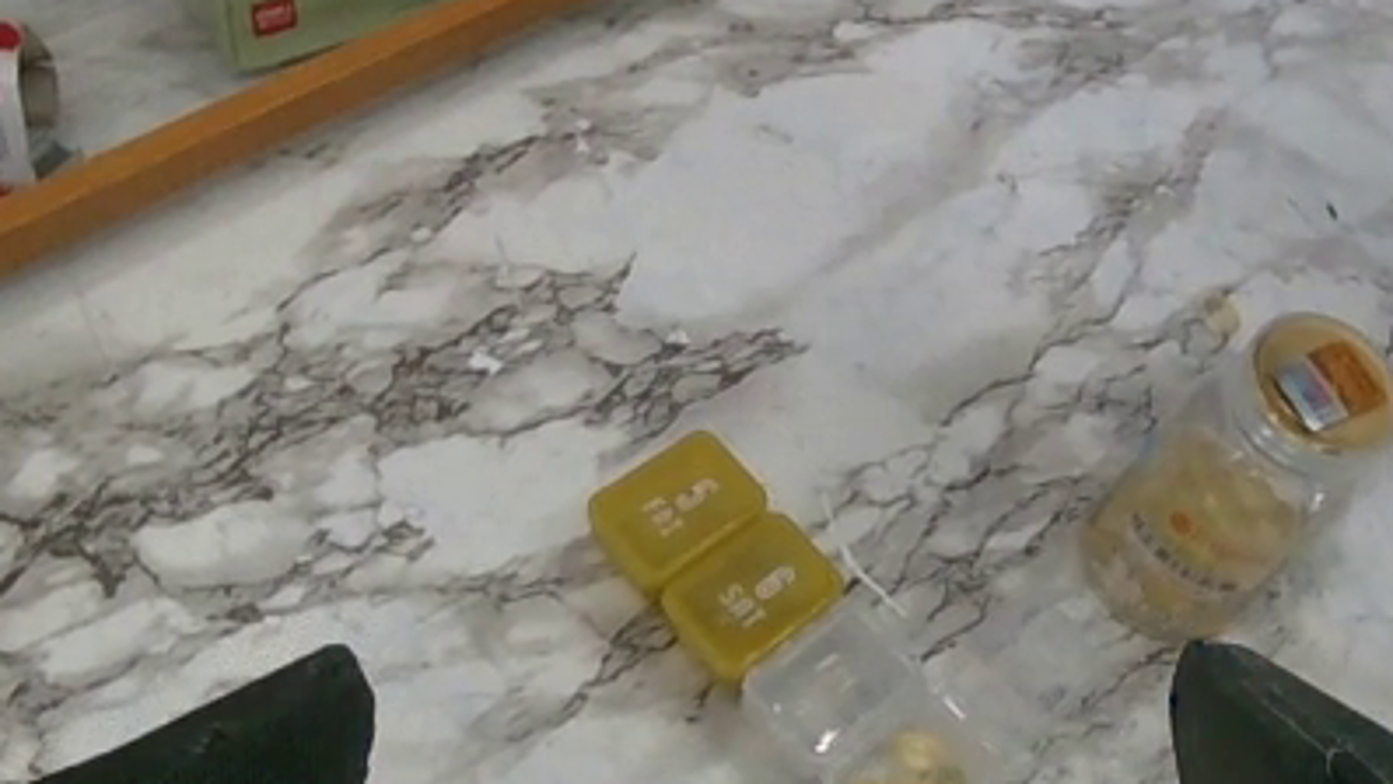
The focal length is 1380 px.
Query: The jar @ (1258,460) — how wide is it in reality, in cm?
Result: about 4 centimetres
